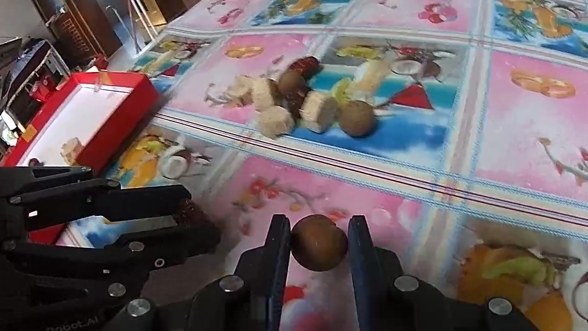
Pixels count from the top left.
In the image, going from the round brown fruit at (x=317, y=240) to the beige chunk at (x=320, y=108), is the direction up or down? -> up
Benchmarked against the round brown fruit at (x=317, y=240), is the beige chunk farther or closer from the viewer's standpoint? -> farther
At a 5 cm opening, is the beige chunk too wide for the gripper fingers? Write 1 for yes and 0 for no. -> 0
